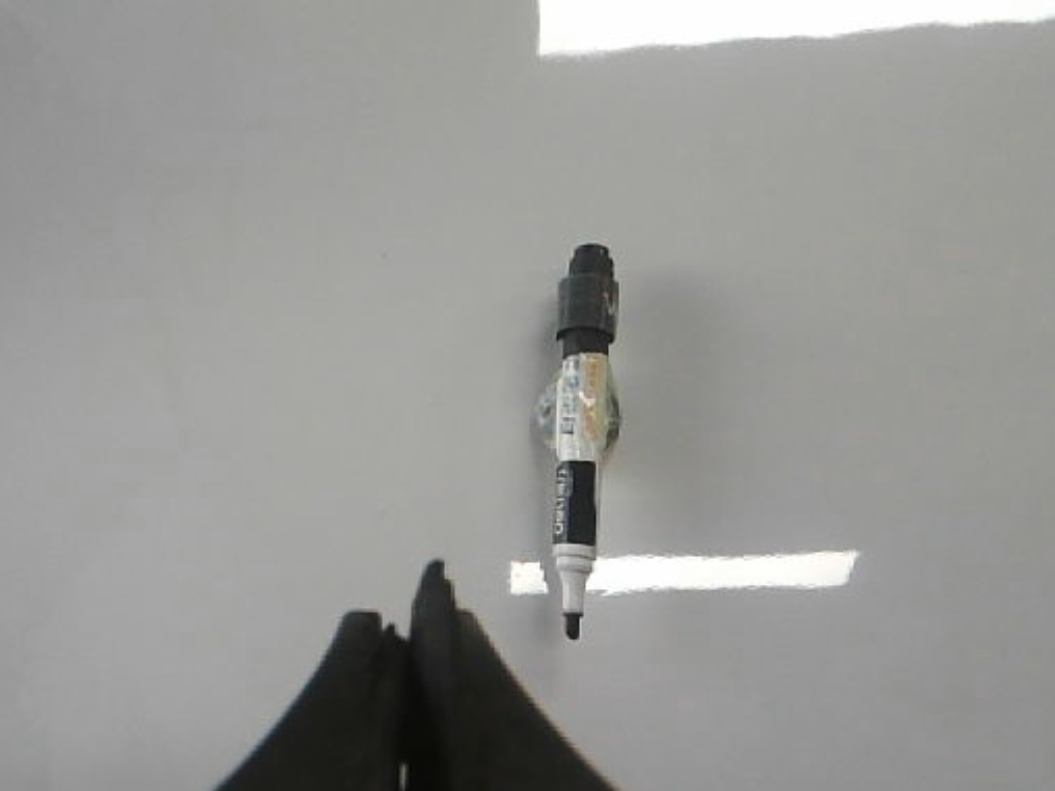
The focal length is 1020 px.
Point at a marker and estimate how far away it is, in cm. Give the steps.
Location: (588, 291)
Edges: (585, 246), (585, 582)
Apparent size = 582 - 246 = 336 px
Actual size ~ 11.3 cm
Distance = focal length * actual size / apparent size = 1020 * 11.3 / 336 = 34.3 cm
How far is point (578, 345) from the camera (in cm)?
34.5
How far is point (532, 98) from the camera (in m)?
0.39
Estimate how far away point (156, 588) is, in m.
0.36
